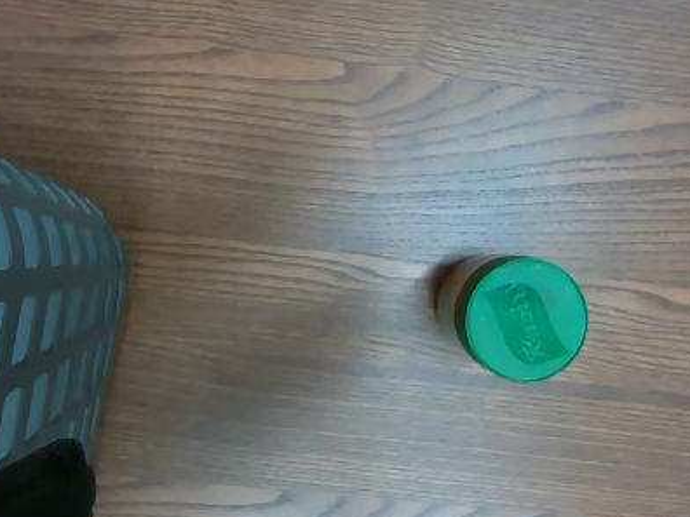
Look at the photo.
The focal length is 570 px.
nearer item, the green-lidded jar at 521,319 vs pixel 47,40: green-lidded jar at 521,319
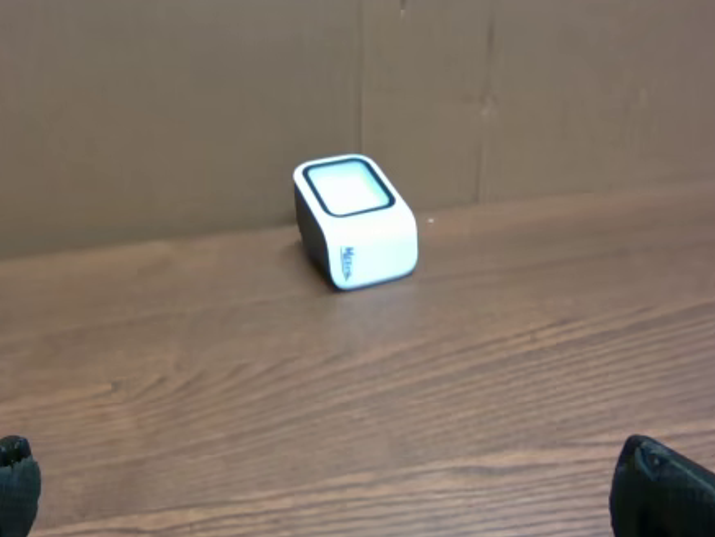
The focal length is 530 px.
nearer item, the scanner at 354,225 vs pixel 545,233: scanner at 354,225
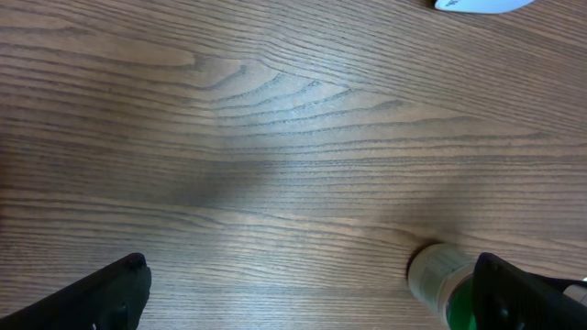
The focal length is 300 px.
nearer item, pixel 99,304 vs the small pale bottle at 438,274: pixel 99,304
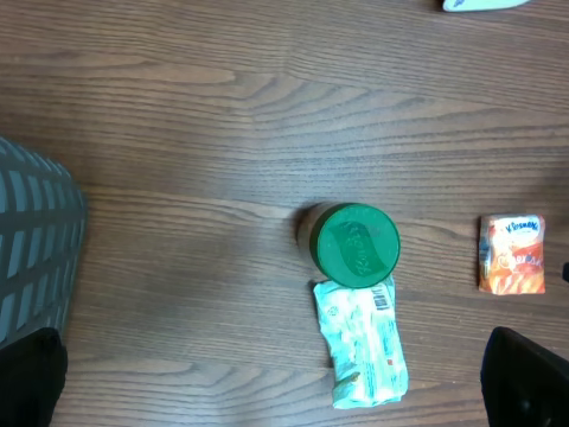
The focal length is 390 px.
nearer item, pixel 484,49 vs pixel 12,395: pixel 12,395
